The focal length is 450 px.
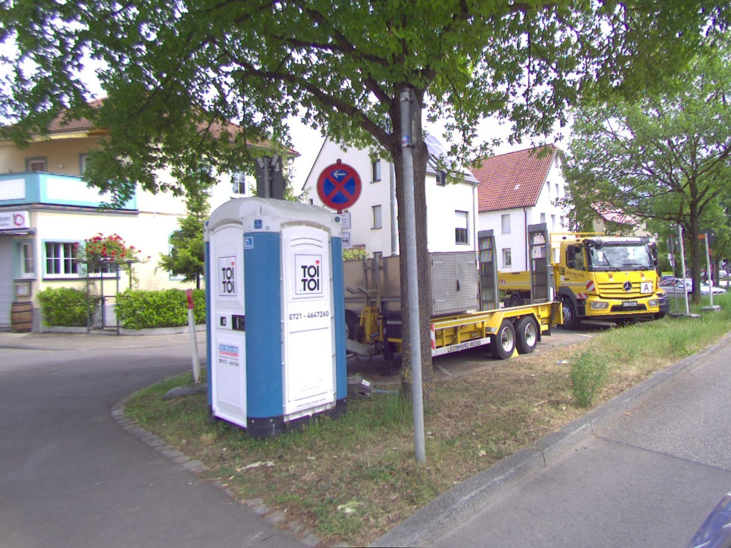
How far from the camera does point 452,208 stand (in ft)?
98.9

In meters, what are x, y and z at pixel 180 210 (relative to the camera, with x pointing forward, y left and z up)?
(18.02, 7.27, 2.42)

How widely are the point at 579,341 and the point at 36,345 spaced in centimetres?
1407

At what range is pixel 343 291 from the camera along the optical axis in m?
4.93

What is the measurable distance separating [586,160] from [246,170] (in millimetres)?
13886

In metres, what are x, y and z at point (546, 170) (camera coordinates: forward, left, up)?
(39.78, -16.13, 8.85)

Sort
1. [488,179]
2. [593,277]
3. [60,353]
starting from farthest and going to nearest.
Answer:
[488,179] → [593,277] → [60,353]

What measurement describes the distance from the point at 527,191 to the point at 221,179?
35183 millimetres

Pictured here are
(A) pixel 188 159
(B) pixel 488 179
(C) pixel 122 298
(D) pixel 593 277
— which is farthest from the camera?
(B) pixel 488 179

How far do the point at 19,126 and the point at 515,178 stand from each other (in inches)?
1567

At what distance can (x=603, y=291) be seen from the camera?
1255 centimetres

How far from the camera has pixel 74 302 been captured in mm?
14648

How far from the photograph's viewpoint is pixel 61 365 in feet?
31.6

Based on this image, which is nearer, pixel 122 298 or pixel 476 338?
pixel 476 338

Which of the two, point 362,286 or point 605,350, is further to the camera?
point 605,350

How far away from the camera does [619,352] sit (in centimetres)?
790

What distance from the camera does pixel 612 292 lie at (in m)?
12.5

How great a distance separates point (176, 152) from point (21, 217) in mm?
11093

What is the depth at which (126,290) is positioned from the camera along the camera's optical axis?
47.6 feet

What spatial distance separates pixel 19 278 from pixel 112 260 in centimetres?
379

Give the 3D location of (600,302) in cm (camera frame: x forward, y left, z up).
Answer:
(1256, -659, -76)

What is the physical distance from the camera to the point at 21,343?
13.0 metres

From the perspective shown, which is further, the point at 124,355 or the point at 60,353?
the point at 60,353
